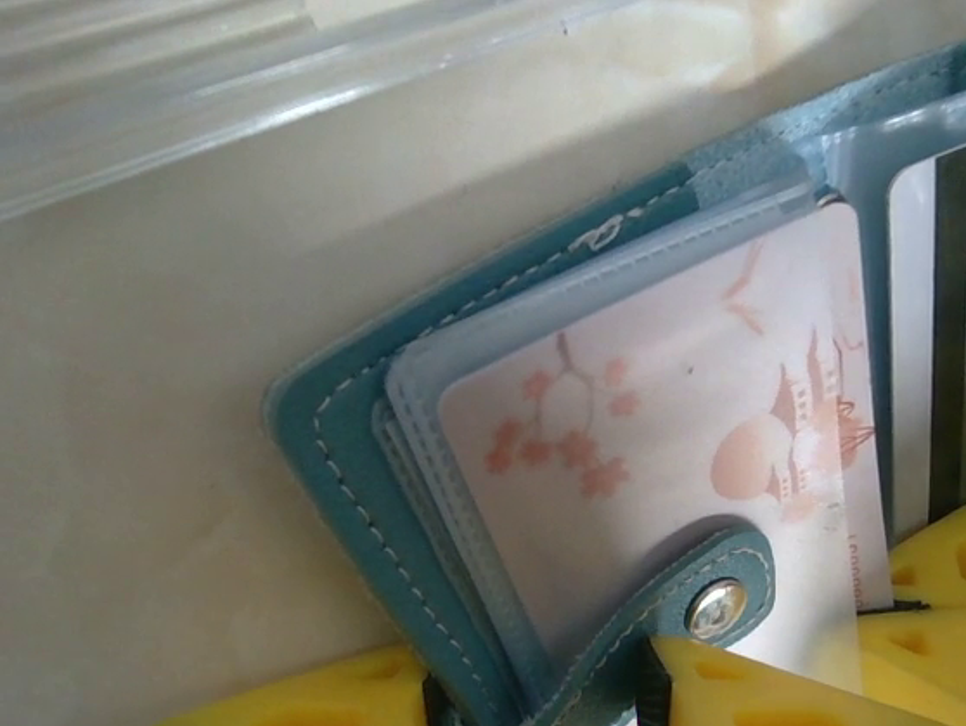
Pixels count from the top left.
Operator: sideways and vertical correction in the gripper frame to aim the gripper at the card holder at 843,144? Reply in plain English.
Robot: To center the card holder at 843,144 on the tool axis, the gripper moves 3.8 centimetres to the right and 6.5 centimetres up.
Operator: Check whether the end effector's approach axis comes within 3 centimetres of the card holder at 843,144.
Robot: no
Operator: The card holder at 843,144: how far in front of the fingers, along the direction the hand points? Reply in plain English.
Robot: Measured along the approach axis, the fingertips are short of the card holder at 843,144 by 1 inch.
